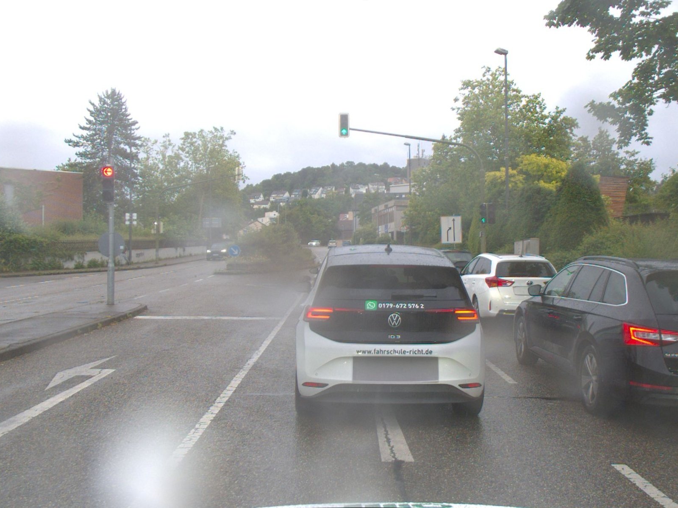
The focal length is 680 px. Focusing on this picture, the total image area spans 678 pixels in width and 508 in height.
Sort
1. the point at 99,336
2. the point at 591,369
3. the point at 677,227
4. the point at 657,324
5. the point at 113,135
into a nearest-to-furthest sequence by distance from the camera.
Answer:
the point at 657,324 → the point at 591,369 → the point at 99,336 → the point at 677,227 → the point at 113,135

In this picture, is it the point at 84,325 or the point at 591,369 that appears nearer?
the point at 591,369

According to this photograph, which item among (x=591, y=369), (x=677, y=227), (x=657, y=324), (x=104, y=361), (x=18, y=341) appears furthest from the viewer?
(x=677, y=227)

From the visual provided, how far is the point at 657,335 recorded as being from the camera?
5742 millimetres

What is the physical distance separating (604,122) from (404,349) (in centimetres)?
1200

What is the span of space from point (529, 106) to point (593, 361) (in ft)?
176

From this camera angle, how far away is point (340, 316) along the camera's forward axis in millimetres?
5825

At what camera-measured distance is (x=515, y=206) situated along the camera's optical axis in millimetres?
31012

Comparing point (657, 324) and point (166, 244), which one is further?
point (166, 244)

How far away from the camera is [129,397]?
23.4ft

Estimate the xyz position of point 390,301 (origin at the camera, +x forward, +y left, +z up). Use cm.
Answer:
(586, -44, -39)

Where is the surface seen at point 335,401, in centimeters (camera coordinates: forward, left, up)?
(577, 3, -119)

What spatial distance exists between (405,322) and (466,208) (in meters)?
38.5

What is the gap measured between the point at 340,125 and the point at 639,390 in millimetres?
24500

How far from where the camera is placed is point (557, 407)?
22.1 feet

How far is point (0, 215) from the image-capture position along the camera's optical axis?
4211 cm

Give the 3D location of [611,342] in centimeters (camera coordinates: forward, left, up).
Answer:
(597, -241, -75)

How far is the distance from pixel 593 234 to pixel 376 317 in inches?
700

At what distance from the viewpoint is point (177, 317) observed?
49.2ft

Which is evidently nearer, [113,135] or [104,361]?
[104,361]

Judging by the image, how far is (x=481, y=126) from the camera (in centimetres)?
5330

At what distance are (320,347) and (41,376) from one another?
4250 millimetres

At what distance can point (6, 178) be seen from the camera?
248 ft
